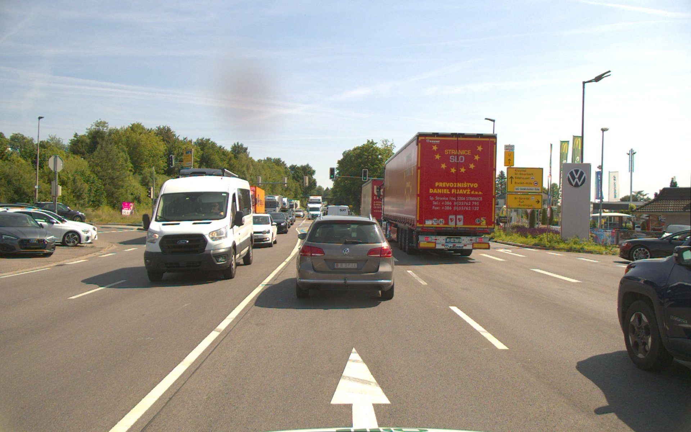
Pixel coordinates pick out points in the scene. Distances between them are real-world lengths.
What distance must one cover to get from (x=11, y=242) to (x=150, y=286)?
396 inches

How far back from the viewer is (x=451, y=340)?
276 inches

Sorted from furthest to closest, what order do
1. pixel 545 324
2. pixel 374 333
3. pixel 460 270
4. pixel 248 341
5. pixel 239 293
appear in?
pixel 460 270 > pixel 239 293 > pixel 545 324 > pixel 374 333 > pixel 248 341

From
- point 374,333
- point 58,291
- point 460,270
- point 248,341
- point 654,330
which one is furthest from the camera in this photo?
point 460,270

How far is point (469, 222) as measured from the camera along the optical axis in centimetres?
1850

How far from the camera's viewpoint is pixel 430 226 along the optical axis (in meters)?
18.5

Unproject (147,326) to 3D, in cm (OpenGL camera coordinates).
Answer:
(-280, -149, -799)

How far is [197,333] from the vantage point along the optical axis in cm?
731

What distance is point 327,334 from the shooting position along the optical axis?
7.30m

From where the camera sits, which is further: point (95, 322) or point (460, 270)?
point (460, 270)

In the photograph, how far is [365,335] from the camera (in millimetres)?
7296

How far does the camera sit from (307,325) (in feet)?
25.8

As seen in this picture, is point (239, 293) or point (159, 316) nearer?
point (159, 316)

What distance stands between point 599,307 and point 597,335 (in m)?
2.67

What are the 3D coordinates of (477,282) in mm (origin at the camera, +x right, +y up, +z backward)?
(2877, -1516, -13204)

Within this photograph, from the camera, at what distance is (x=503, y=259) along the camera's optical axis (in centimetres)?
1959

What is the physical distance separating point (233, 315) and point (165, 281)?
556 centimetres

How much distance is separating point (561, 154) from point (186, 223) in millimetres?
51022

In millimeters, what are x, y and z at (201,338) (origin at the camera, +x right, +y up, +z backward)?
(-1821, -1460, -7082)

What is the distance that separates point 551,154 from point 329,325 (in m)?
56.9

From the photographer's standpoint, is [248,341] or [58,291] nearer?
[248,341]

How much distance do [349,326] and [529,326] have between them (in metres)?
2.45

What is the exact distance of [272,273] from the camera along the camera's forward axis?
14.5 meters
